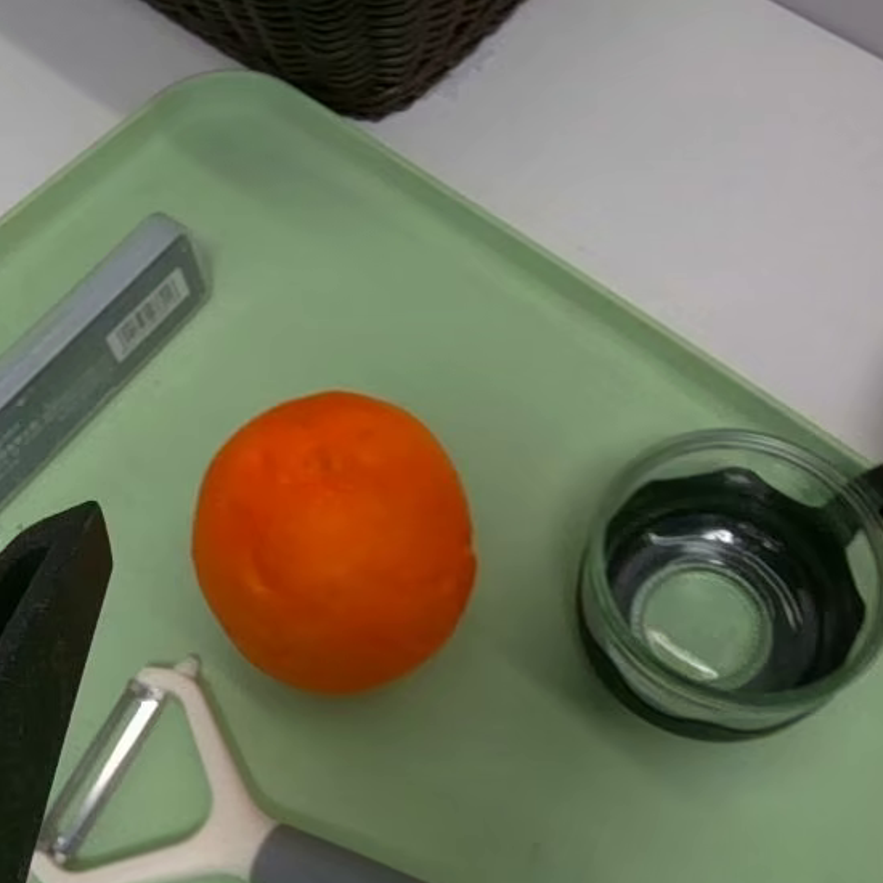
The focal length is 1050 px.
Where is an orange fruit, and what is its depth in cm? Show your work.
Position in the image: (329, 530)
Endpoints: (279, 407), (388, 680)
Size in pixels = √((388 - 279)² + (680 - 407)²) = 294 px
Physical size ≈ 7.3 cm
Distance = focal length · physical size / size in pixels = 1050 · 7.3 / 294 = 26.1 cm
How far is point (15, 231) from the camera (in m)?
0.364
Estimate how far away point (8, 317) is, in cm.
35.8
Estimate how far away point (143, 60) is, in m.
0.410
